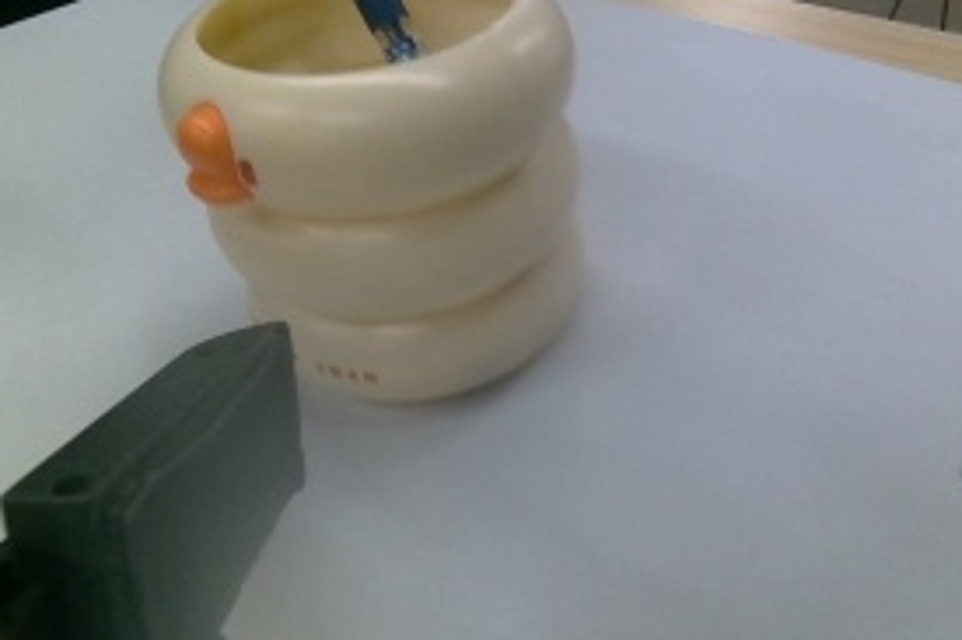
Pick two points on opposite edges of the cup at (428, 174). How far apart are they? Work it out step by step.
Real size ≈ 9.3 cm
Opposite edges: (191, 186), (575, 168)
Size in the image = √((575 - 191)² + (186 - 168)²) = 384 px
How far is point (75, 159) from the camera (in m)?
0.329
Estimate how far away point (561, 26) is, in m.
0.187
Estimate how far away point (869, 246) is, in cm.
25.9
